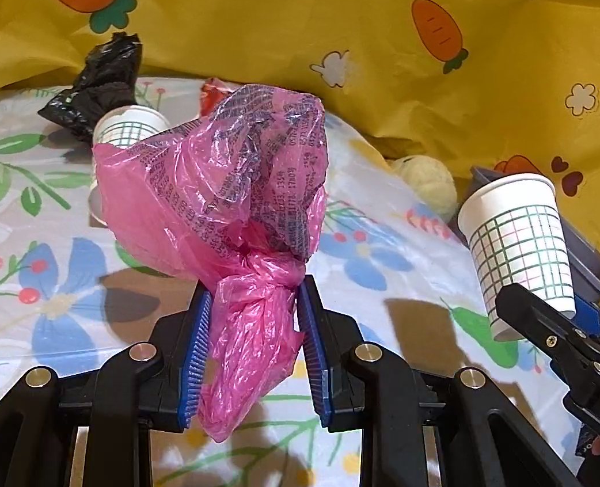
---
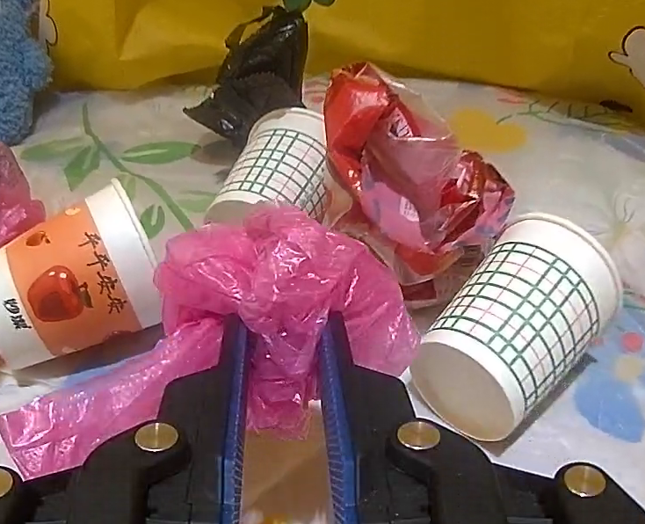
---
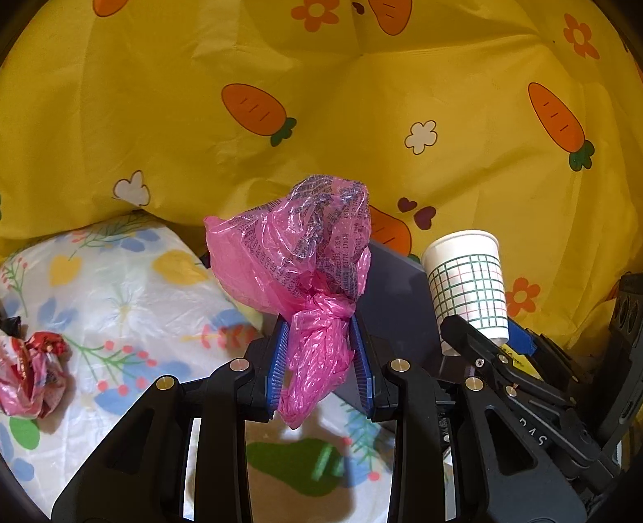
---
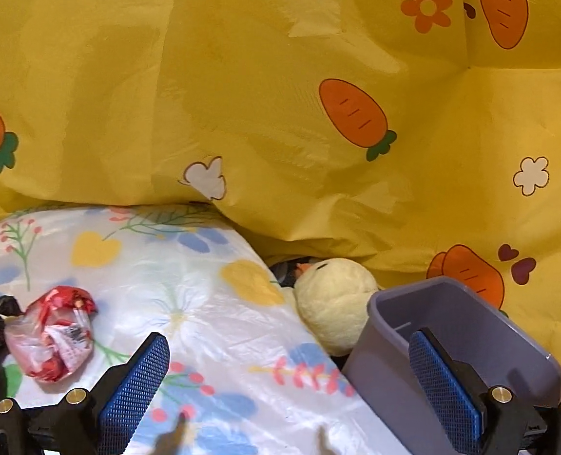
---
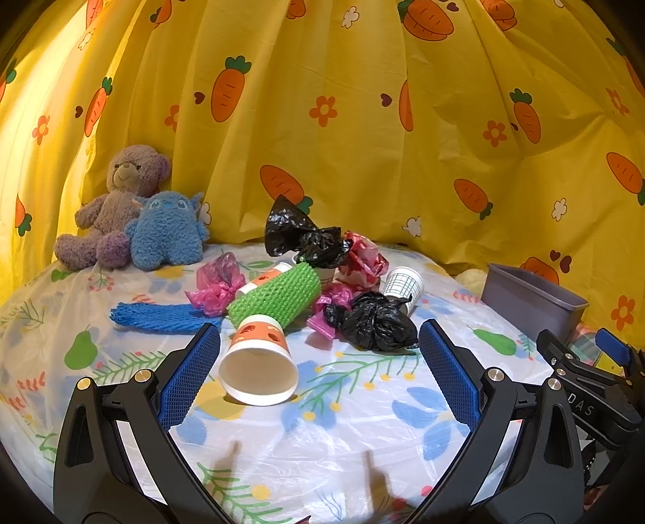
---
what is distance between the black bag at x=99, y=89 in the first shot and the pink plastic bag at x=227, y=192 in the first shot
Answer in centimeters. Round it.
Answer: 20 cm
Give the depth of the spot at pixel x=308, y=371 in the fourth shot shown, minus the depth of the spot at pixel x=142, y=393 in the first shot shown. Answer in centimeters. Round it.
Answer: 18 cm
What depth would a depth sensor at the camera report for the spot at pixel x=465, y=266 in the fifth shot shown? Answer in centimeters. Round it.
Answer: 69 cm
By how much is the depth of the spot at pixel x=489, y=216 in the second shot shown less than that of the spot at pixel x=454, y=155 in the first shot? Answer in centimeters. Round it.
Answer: 45 cm
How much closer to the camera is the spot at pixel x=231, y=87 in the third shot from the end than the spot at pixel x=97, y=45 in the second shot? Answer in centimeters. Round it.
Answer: 9 cm
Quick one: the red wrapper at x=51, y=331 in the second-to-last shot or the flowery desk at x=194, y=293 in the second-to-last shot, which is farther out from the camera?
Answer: the flowery desk
